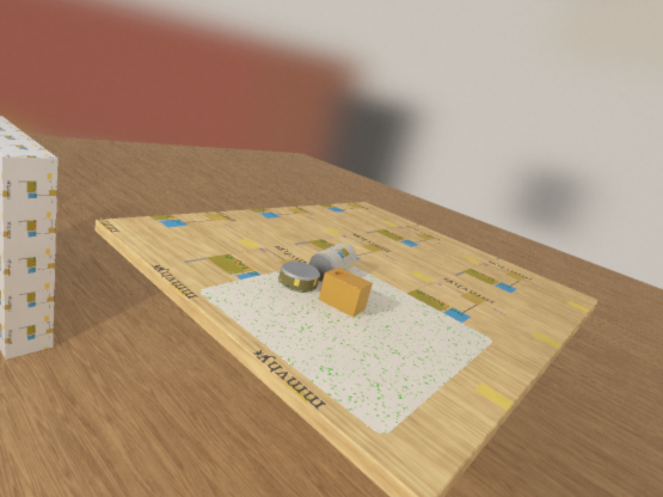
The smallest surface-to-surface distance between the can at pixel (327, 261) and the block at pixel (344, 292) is 2.8 cm.
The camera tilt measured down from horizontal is 20 deg.
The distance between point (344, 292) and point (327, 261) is 11.4 cm.
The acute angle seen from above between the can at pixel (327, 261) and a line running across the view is 61 deg.
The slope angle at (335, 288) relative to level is 90 deg.
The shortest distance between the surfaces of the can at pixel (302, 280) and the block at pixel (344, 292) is 2.6 cm.
